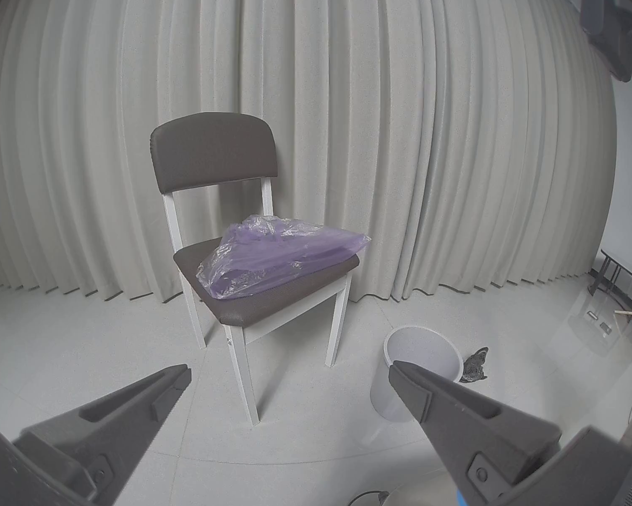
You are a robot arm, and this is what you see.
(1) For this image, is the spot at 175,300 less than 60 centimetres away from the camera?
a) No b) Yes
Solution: a) No
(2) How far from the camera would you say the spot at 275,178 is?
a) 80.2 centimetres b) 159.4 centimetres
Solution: a) 80.2 centimetres
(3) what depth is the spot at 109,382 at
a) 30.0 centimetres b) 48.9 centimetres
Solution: b) 48.9 centimetres
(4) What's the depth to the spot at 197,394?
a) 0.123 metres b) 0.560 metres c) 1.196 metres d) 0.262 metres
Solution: b) 0.560 metres
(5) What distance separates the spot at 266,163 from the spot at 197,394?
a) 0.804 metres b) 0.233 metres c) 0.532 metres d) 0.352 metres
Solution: a) 0.804 metres
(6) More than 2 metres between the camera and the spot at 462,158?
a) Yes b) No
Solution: b) No
